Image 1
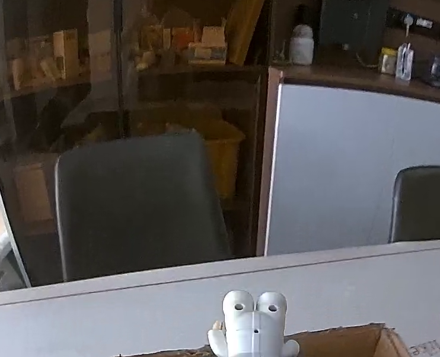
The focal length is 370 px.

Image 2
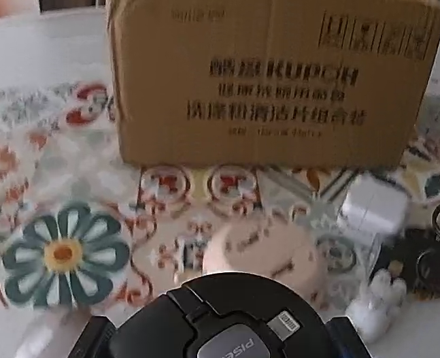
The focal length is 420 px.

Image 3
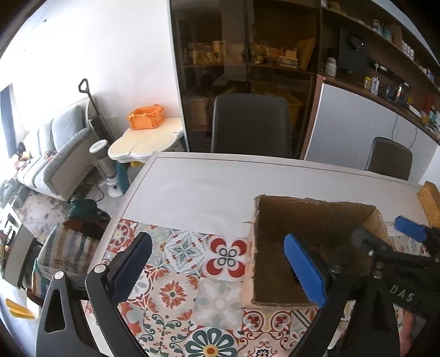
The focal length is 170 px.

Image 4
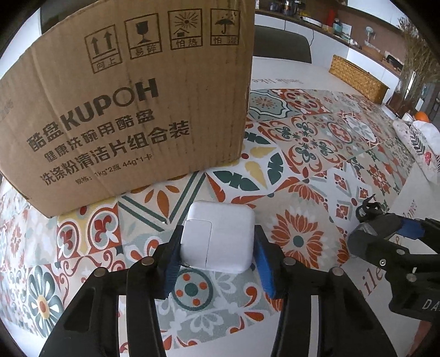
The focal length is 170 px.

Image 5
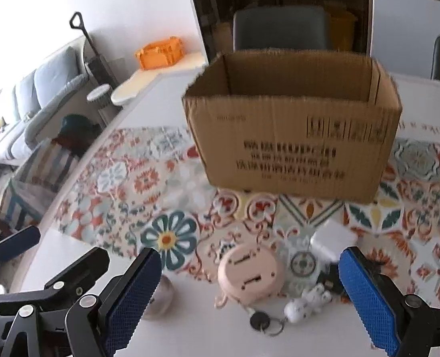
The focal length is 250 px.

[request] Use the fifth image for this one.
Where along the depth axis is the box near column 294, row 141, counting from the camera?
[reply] 25 cm
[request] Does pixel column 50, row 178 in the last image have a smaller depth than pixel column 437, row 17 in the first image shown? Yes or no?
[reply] Yes
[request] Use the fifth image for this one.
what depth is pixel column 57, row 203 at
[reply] 44 cm
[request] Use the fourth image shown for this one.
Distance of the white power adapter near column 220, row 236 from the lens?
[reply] 9 cm
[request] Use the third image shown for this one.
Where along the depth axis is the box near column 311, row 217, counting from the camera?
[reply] 25 cm
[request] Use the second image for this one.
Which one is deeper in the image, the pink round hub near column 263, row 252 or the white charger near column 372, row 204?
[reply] The white charger
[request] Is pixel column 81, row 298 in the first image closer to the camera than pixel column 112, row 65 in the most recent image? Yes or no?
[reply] Yes
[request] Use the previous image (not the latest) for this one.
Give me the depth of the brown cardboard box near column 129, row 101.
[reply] 8 cm
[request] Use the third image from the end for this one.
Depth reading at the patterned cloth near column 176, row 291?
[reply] 27 cm
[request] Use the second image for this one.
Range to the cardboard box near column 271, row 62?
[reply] 28 cm
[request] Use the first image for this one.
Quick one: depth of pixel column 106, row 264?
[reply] 81 cm
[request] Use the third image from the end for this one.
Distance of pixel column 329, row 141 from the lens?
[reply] 86 cm
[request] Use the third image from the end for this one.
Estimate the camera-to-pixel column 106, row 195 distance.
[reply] 143 cm
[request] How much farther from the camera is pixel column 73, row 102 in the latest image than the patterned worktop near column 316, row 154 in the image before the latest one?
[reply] 151 cm
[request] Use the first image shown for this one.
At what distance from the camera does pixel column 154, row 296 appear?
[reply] 51 cm
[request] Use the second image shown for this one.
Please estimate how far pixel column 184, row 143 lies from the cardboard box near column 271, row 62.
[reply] 9 cm
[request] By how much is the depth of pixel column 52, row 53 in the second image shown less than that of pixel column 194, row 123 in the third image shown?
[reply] 63 cm
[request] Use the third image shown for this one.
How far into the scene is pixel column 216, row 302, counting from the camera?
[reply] 26 cm
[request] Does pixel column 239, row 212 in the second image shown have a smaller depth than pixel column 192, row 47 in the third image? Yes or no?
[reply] Yes
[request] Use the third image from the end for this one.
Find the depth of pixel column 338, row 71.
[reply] 76 cm
